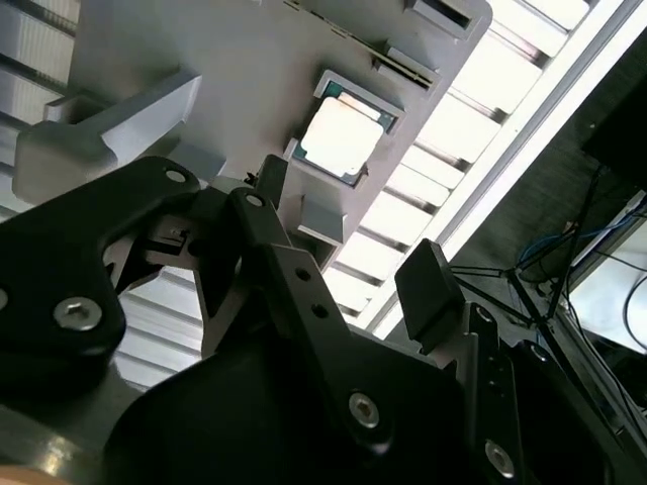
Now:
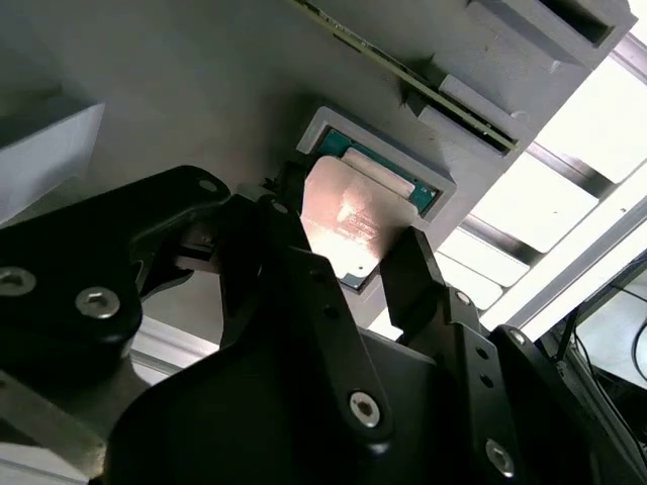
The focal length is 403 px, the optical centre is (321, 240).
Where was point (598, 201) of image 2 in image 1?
[500, 126]
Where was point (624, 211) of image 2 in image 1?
[517, 131]
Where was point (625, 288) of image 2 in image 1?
[612, 255]
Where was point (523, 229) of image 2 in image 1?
[455, 147]
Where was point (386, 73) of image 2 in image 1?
[362, 50]
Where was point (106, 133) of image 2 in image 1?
[201, 93]
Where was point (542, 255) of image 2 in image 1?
[471, 164]
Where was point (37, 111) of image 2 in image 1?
[172, 78]
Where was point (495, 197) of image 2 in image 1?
[435, 125]
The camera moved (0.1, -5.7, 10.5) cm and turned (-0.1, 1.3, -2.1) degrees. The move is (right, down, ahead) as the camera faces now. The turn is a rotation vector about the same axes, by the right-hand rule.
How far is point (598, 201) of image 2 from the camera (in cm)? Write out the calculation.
Match in image 1: (500, 126)
Lens distortion: small
Without the rotation = (500, 126) rotated by (0.1, -1.3, 2.1) degrees = (493, 133)
Shift in x = 493 - 598 = -105 px
Pixels from centre = 493 - 321 = 172 px
Depth = (focal length * move right - pixels from centre * move ahead) / shift = (403 * 0.1 - 172 * 10.5) / (-105) = (40.3 - 1806) / (-105) = -1765.7 / (-105) = 16.8 cm
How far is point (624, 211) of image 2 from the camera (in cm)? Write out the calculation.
Match in image 1: (517, 131)
Lens distortion: small
Without the rotation = (517, 131) rotated by (0.1, -1.3, 2.1) degrees = (510, 138)
Shift in x = 510 - 624 = -114 px
Pixels from centre = 510 - 321 = 189 px
Depth = (focal length * move right - pixels from centre * move ahead) / shift = (403 * 0.1 - 189 * 10.5) / (-114) = (40.3 - 1984.5) / (-114) = -1944.2 / (-114) = 17.1 cm
